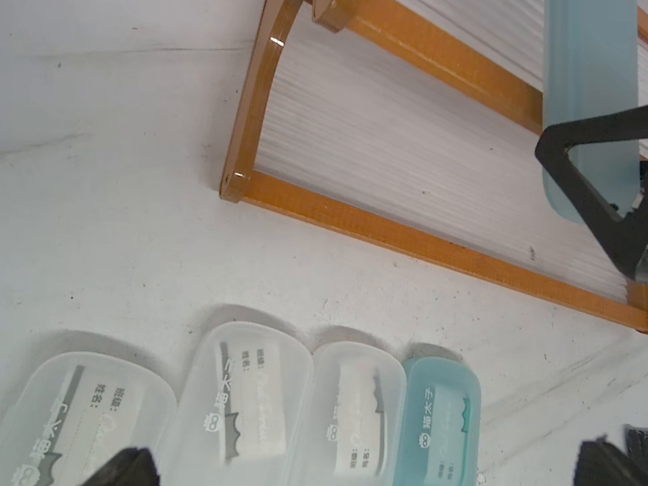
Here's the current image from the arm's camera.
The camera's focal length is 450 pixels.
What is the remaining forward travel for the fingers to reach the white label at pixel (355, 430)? 15.3 centimeters
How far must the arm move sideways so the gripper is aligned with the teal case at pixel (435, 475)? right by 6.5 centimeters
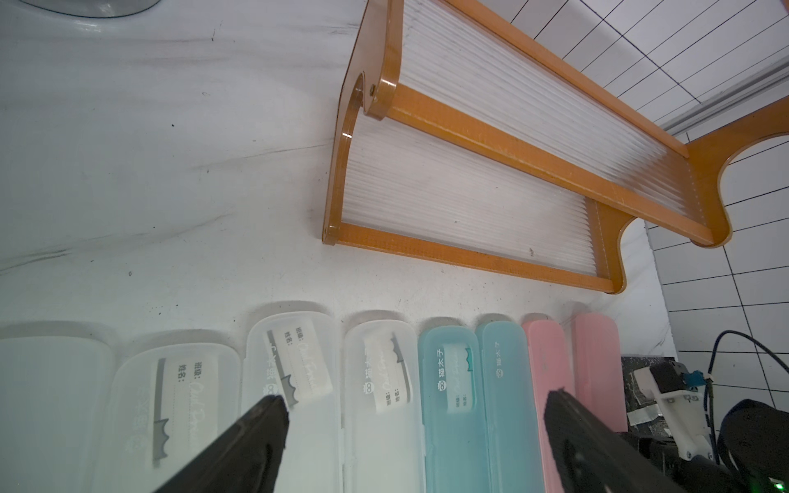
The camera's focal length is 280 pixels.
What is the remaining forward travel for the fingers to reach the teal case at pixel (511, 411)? 14.8 centimeters
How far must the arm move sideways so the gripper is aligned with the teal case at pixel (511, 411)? right by 12.6 centimeters
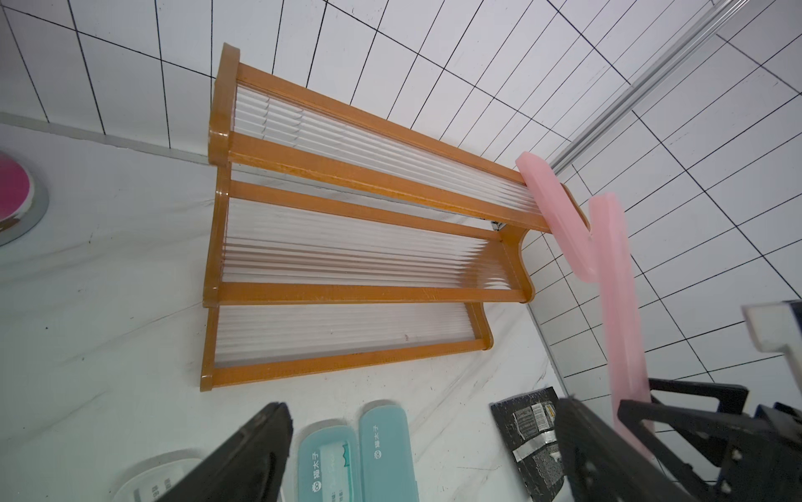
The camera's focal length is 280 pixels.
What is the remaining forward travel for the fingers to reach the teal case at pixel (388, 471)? 16.0 centimeters
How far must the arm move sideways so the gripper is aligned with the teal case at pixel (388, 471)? left by 3.2 centimeters
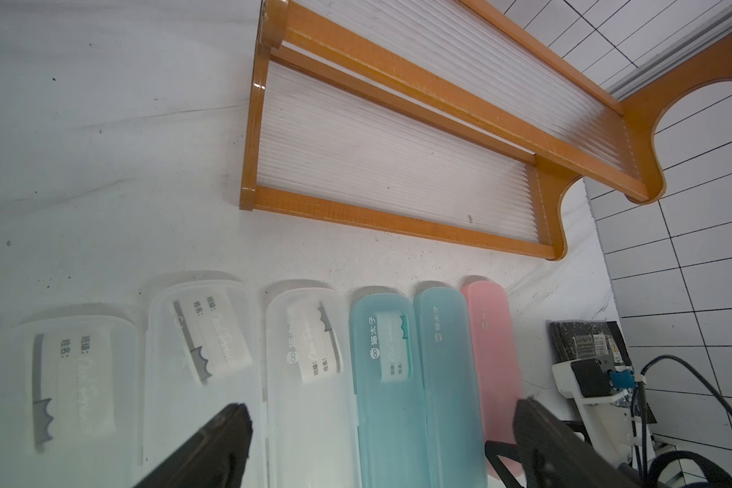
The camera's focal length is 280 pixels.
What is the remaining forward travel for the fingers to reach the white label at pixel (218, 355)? 10.9 centimeters
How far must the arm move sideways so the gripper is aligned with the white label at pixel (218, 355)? left by 12.5 centimeters
